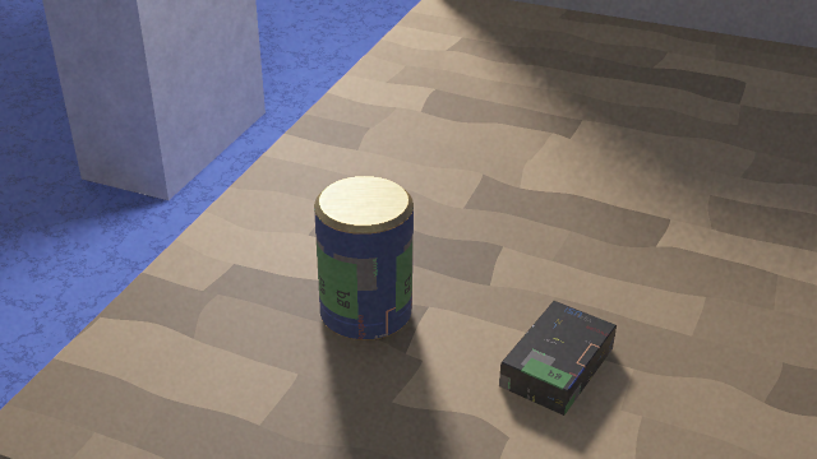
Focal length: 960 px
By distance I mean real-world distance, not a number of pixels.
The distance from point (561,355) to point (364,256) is 16.0 centimetres.
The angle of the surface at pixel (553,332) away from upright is 90 degrees.
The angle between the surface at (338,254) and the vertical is 0 degrees.
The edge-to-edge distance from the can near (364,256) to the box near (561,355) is 9.3 centimetres.
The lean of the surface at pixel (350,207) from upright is 90 degrees.
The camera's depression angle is 35 degrees.
